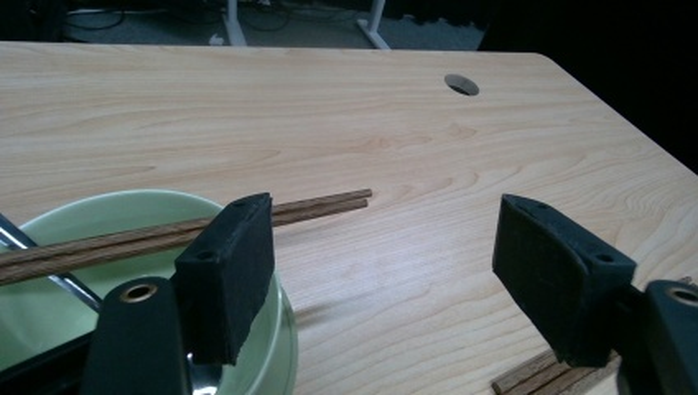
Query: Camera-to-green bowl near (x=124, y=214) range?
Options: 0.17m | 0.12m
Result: 0.17m
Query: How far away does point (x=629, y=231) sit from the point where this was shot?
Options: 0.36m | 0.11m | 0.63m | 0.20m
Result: 0.36m
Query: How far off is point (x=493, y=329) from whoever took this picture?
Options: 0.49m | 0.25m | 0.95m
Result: 0.25m
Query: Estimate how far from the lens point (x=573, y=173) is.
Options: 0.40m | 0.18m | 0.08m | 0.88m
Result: 0.40m
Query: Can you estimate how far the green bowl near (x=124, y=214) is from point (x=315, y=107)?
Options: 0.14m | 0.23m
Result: 0.23m
